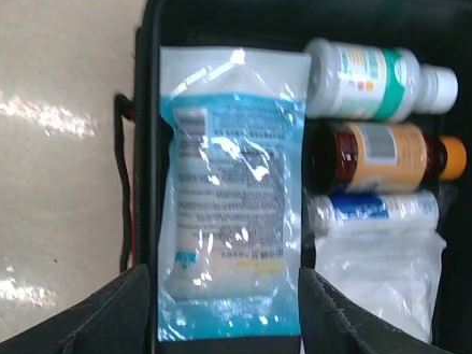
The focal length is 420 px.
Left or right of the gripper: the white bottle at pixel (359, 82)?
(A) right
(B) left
A
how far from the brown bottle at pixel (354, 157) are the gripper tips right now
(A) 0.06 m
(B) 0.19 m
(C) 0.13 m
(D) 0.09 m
C
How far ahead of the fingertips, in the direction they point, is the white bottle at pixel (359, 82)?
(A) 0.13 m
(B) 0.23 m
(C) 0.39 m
A
